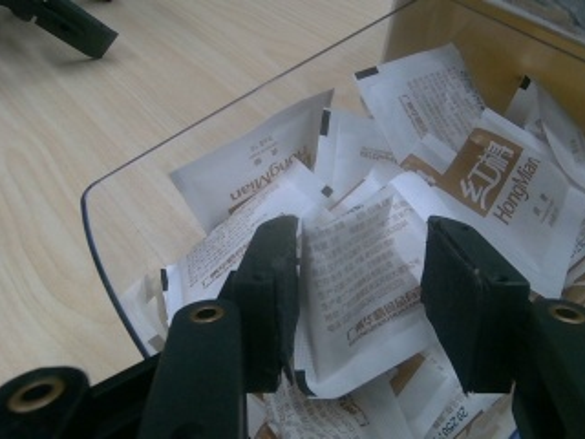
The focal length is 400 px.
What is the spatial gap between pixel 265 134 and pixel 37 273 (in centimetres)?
11.3

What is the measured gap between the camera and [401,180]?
12.7 cm

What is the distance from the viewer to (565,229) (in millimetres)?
126

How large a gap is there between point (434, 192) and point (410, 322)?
0.043 metres

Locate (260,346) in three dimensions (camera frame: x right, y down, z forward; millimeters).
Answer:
(-6, 23, 73)

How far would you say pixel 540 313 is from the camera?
6.1 cm

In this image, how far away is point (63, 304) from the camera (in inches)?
6.49

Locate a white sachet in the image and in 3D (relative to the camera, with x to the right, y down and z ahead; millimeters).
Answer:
(359, 273), at (18, 14, 104)

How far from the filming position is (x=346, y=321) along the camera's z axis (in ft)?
0.324

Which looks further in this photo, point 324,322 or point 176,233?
point 176,233

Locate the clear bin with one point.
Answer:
(119,247)

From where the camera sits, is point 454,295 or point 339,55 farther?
point 339,55

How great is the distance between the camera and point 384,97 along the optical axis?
155 millimetres

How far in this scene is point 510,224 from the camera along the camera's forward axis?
0.121 metres

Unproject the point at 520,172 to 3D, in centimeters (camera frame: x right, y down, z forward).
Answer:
(8.0, -1.6, 13.3)

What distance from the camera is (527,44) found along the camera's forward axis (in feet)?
0.458

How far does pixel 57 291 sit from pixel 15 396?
0.127 meters

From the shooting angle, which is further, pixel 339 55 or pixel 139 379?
pixel 339 55

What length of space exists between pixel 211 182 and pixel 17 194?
11.6 cm
